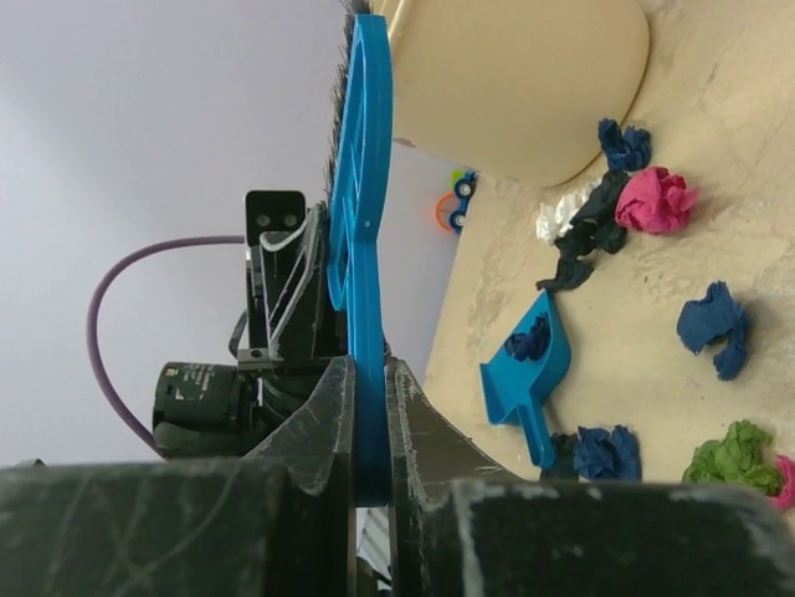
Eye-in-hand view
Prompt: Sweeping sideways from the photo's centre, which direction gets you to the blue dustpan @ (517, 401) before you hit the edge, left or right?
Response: right

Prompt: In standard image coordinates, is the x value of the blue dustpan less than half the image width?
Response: no

